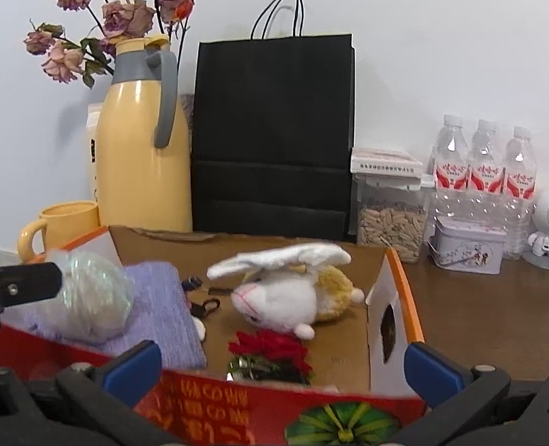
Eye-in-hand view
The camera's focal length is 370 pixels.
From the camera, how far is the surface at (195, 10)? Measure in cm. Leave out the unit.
63.9
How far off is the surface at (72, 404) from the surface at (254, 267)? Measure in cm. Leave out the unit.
18.6
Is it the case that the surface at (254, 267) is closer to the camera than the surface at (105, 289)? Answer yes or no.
No
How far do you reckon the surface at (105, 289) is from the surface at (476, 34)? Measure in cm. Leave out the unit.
66.0
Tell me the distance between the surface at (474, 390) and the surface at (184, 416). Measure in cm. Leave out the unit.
15.8
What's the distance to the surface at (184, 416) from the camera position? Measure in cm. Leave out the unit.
17.8
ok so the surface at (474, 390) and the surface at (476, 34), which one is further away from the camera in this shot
surface at (476, 34)
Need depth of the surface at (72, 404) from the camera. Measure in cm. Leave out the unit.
7.0
